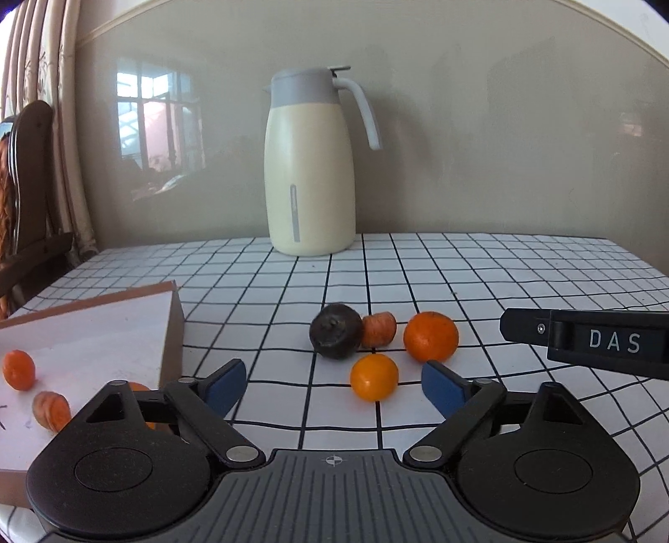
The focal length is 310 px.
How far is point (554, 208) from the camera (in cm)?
51.3
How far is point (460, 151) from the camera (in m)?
0.490
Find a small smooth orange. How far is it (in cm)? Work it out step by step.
Position in the image: (375, 374)
Endpoints: (357, 360), (390, 393)
Size in pixels = sqrt((390 - 357)^2 + (393 - 360)^2) = 47 px
Real size: about 3.0 cm
Depth = focal length * real size / size in pixels = 310 * 3.0 / 47 = 19.8 cm
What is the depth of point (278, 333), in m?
0.279
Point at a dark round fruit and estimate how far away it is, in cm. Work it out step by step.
Position in the image: (335, 331)
Endpoints: (324, 356), (349, 307)
Size in pixels = sqrt((349 - 324)^2 + (356 - 307)^2) = 55 px
Real size: about 4.3 cm
Depth = focal length * real size / size in pixels = 310 * 4.3 / 55 = 24.2 cm
